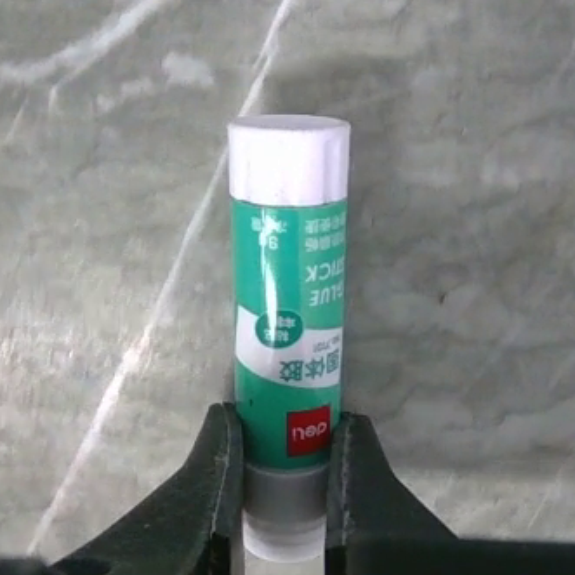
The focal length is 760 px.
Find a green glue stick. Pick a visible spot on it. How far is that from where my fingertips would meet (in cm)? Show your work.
Where the fingertips would meet: pixel (304, 428), depth: about 14.9 cm
Green glue stick: pixel (285, 146), depth: about 11.4 cm
Ahead = object depth - fingertip depth = 11.4 - 14.9 = -3.5 cm
Right of the fingertips: about -0.1 cm
Down from the fingertips: about -4.7 cm
Straight-line distance = sqrt(ahead^2 + right^2 + down^2) = sqrt((-3.5)^2 + (-0.1)^2 + (-4.7)^2) = 5.9 cm
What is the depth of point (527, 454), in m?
0.158
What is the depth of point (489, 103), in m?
0.132
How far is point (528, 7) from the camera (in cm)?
12.6
